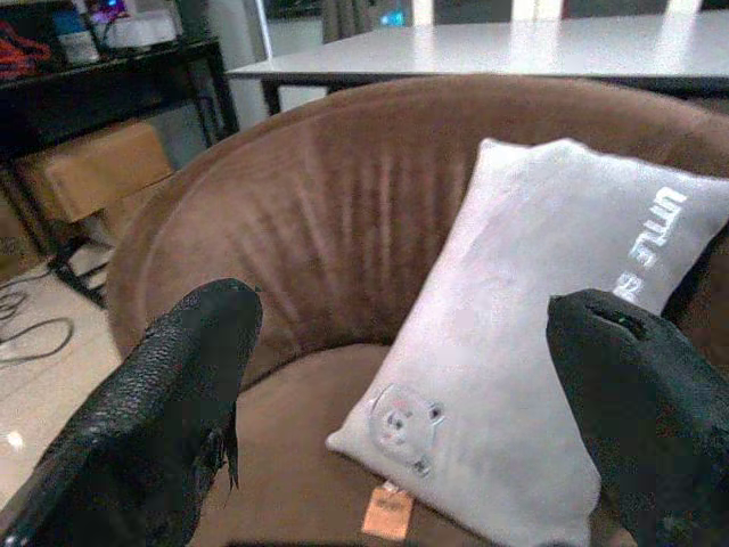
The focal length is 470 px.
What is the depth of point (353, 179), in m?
0.644
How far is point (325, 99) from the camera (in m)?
0.688
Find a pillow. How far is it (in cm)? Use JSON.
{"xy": [464, 421], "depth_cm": 42.2}
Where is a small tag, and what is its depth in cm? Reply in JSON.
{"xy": [391, 506], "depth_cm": 47.7}
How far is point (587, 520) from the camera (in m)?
0.412
